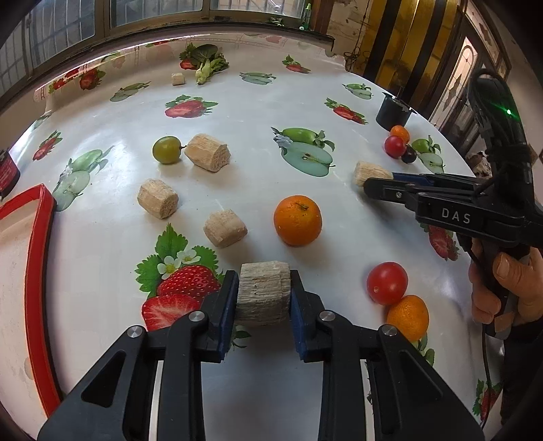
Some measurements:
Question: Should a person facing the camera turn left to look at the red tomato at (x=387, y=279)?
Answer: yes

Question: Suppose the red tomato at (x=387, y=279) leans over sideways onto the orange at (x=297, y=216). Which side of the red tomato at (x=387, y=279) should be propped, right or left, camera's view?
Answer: left

